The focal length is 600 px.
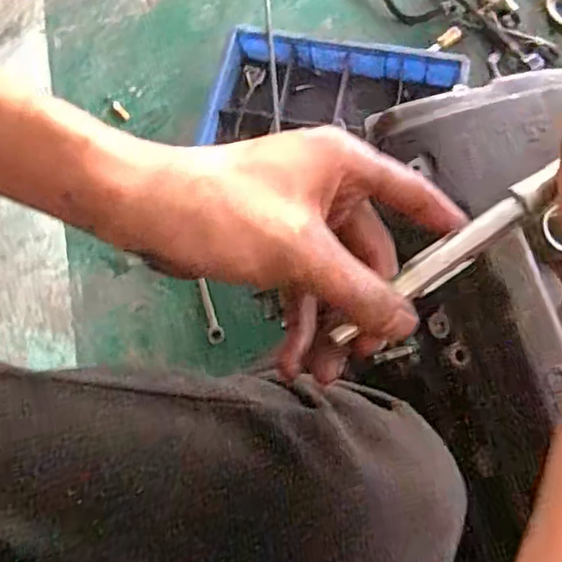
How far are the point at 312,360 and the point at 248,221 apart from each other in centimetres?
6.9

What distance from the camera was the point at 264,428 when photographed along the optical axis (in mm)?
301

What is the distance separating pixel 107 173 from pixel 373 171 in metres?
0.102

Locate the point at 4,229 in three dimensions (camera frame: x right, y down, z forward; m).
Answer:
(-0.492, -0.106, 1.166)

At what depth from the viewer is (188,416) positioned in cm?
32.3

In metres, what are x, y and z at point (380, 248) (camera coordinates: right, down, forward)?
(0.045, -0.016, 0.267)

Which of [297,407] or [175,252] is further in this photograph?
[297,407]

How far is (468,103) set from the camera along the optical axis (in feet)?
1.437

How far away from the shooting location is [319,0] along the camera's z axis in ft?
3.932

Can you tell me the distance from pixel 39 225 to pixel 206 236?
103.3cm

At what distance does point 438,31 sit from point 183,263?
1.094 metres

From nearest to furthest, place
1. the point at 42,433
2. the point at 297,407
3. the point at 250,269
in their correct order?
1. the point at 250,269
2. the point at 297,407
3. the point at 42,433

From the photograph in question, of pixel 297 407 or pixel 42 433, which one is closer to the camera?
pixel 297 407

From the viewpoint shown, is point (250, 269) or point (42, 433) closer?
point (250, 269)

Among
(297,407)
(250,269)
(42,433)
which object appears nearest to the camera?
(250,269)

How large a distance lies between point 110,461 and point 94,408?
32 mm

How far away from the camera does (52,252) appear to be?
1154 mm

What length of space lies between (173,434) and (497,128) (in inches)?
11.74

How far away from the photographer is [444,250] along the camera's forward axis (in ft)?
0.816

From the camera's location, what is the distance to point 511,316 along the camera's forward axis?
0.401m

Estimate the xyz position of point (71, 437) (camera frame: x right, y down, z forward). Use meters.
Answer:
(-0.102, 0.074, 0.340)

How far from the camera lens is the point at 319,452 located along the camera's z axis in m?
0.290

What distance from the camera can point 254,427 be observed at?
0.996 ft
